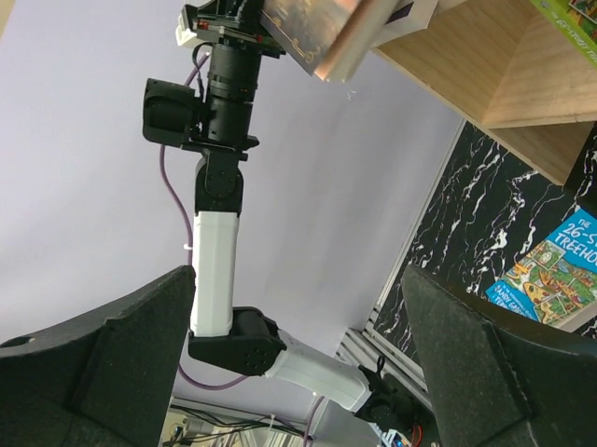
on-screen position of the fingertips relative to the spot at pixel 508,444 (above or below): above
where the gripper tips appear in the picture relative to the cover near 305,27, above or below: below
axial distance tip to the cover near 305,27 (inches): 10.6
